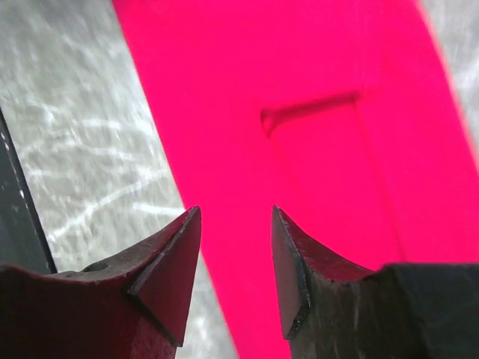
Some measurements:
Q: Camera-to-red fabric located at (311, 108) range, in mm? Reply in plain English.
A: From where the picture was taken, the red fabric is about 267 mm away.
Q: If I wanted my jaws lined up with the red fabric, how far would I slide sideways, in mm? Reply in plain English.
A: The side-to-side move that centers the gripper on the red fabric is 64 mm right.
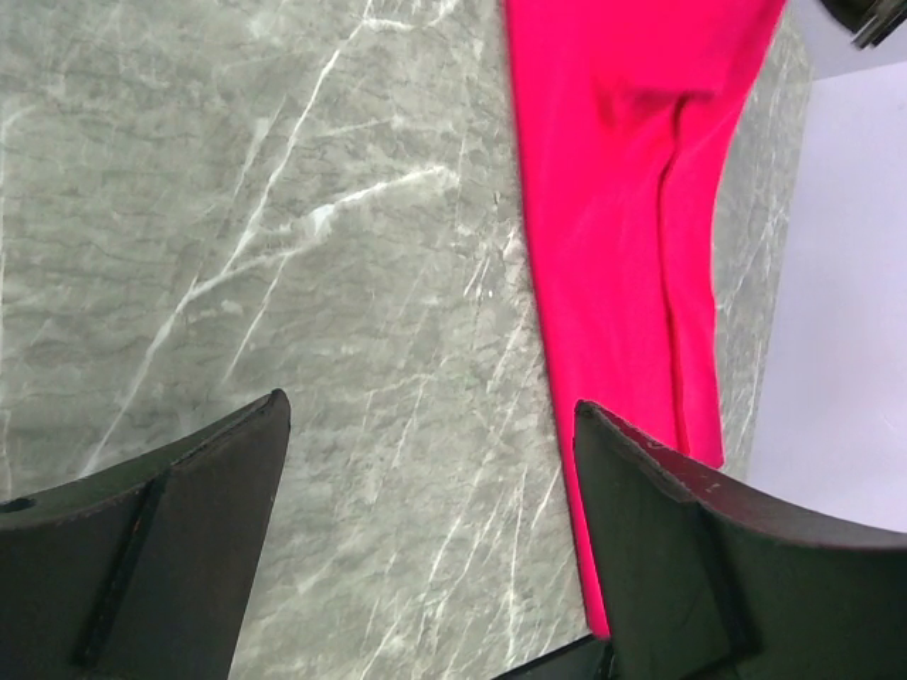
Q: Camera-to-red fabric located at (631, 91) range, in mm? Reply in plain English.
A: From where the picture was taken, the red fabric is about 405 mm away.
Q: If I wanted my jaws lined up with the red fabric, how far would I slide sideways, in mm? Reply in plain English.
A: The side-to-side move that centers the gripper on the red fabric is 134 mm right.
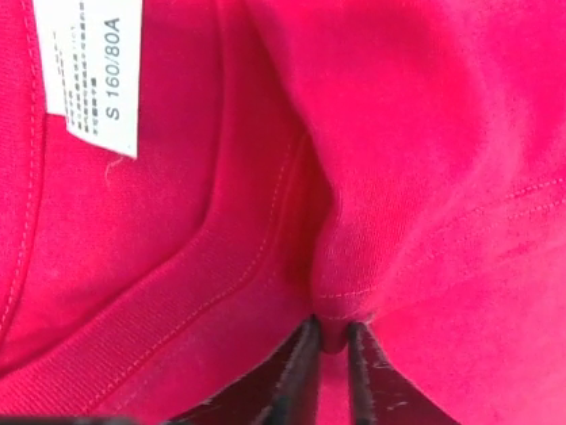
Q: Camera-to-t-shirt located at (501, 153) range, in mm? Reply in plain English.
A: From where the picture was taken, the t-shirt is about 150 mm away.
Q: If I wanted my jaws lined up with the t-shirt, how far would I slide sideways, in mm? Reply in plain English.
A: The side-to-side move that centers the gripper on the t-shirt is 47 mm right.
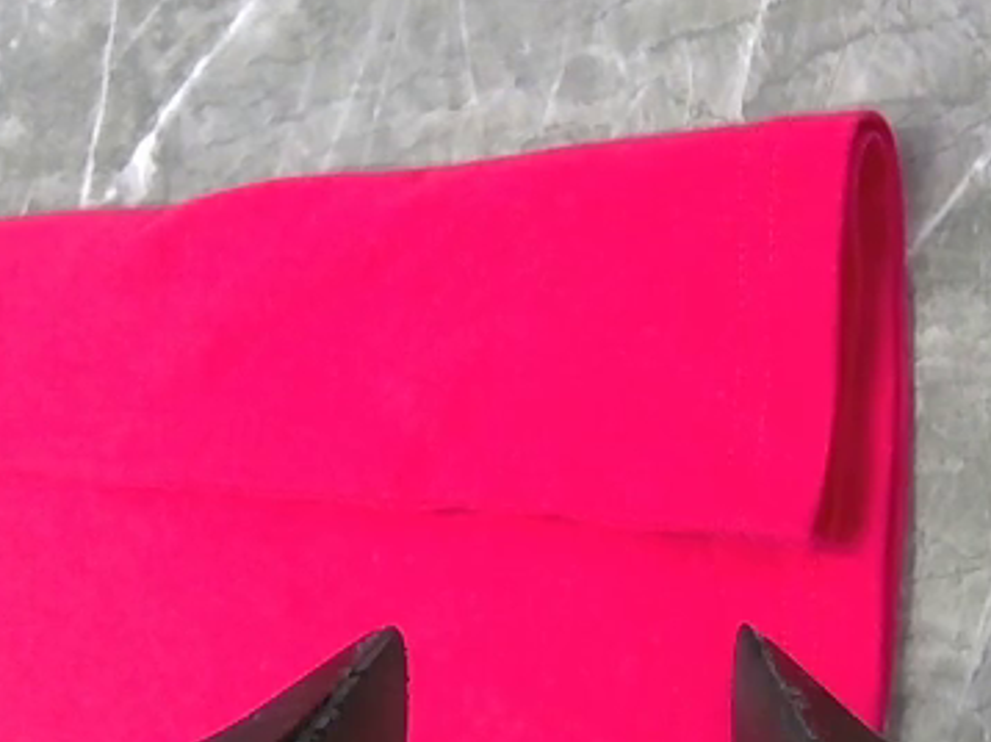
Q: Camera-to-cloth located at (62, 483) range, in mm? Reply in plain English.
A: From where the picture was taken, the cloth is about 355 mm away.
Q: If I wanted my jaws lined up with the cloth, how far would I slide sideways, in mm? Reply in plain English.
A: The side-to-side move that centers the gripper on the cloth is 174 mm left.
